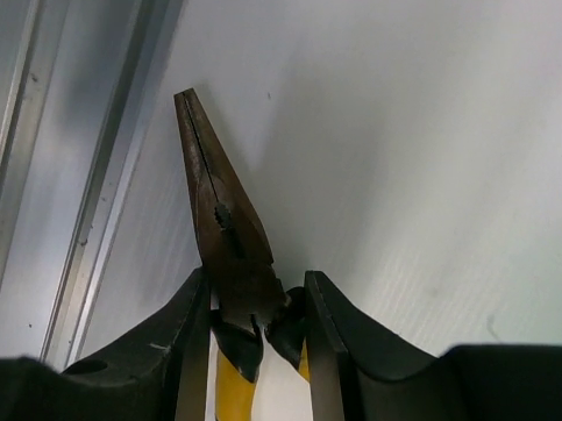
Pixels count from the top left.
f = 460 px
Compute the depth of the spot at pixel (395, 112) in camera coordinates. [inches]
I'd say 6 inches.
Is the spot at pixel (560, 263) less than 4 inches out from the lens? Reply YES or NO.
NO
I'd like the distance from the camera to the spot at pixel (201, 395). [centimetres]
It's roughly 12 centimetres from the lens.
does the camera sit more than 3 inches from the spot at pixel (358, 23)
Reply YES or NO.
YES
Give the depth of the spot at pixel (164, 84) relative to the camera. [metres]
Looks like 0.13 metres.
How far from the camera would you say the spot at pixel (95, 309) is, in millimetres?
Looks like 146 millimetres.
